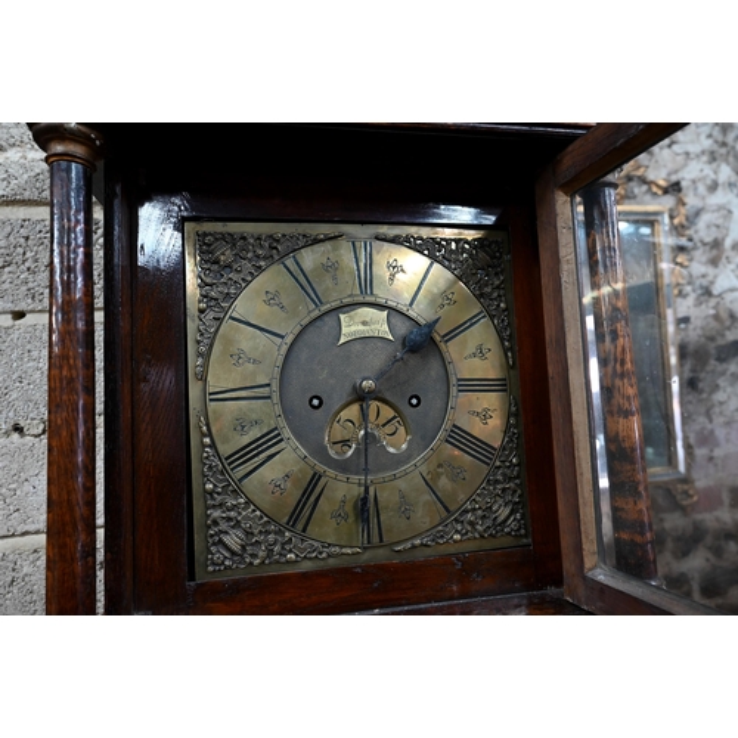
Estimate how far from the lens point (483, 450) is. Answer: 0.825 m.
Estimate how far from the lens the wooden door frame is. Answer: 0.800 m.
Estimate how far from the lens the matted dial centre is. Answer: 0.799 m.
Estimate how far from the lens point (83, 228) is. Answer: 0.685 m.
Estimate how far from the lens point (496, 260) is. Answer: 0.851 m.
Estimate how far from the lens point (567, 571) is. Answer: 0.806 m.
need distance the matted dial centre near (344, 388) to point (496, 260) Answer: 0.194 m.
